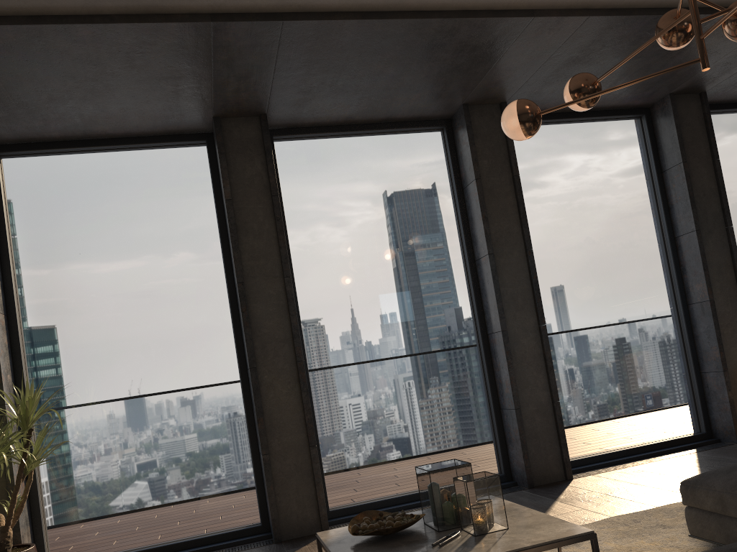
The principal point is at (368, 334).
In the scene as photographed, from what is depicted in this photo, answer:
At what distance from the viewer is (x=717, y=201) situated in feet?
17.9

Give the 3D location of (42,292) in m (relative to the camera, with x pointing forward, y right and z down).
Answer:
(4.40, -2.26, -0.29)

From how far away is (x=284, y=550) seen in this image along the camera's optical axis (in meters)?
4.07

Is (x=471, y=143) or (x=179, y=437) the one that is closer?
(x=179, y=437)

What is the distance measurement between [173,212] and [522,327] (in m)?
2.76

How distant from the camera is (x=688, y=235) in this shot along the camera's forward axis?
544 cm

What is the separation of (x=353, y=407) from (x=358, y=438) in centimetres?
24

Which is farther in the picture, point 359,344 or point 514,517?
point 359,344

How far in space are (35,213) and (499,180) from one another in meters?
3.42

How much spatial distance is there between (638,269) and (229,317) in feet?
11.5

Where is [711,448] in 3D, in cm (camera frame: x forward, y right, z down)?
(521, 281, 93)

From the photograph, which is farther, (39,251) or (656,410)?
(656,410)

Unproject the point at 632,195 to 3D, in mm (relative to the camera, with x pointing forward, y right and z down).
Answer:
(5594, 2328, -1219)

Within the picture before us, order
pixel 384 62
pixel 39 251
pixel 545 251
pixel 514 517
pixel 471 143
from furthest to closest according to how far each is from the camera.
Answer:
pixel 545 251 > pixel 471 143 > pixel 39 251 > pixel 384 62 > pixel 514 517

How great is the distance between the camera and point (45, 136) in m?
4.41

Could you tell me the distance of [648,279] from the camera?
554 centimetres

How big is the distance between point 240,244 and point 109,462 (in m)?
1.76

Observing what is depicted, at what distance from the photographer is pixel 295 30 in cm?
358

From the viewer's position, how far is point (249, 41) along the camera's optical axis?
362 cm

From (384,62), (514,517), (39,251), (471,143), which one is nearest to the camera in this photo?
(514,517)

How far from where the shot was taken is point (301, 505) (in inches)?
173

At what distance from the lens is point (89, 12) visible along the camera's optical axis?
127 inches

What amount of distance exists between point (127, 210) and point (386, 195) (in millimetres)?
1958
